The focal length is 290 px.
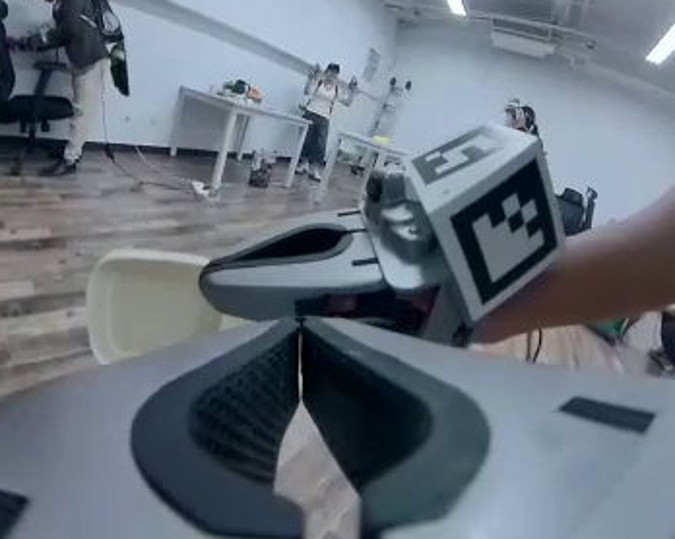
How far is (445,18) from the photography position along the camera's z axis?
145.77 inches

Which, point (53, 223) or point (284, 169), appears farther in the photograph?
point (284, 169)

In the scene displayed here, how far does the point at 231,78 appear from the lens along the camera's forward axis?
2.620m

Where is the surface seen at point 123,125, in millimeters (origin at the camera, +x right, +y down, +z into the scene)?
(-2004, -1231, 2052)

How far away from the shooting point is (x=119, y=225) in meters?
1.401

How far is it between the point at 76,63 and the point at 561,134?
6168 mm

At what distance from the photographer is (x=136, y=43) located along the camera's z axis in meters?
1.662

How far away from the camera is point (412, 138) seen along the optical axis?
4.962 meters

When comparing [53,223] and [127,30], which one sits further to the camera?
[127,30]

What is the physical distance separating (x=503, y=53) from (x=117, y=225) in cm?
582.3

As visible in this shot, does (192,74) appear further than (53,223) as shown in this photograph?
Yes

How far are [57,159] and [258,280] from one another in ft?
8.474

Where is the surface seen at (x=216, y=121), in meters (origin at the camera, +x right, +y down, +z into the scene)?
(-1.368, -1.622, 2.810)

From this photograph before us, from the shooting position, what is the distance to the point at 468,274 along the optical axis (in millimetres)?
135

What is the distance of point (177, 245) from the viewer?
59.72 inches

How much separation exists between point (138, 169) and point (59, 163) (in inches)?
26.57

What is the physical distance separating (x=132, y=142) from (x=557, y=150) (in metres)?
5.948

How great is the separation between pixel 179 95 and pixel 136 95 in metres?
0.453

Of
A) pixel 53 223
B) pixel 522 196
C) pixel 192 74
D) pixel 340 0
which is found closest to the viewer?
pixel 522 196

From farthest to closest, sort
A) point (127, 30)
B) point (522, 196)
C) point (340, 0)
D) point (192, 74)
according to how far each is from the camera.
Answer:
point (340, 0), point (192, 74), point (127, 30), point (522, 196)

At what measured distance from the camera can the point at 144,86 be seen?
197.5cm

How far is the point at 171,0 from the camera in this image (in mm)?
1597

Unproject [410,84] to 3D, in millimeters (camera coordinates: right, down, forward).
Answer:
(1455, -3297, 4635)
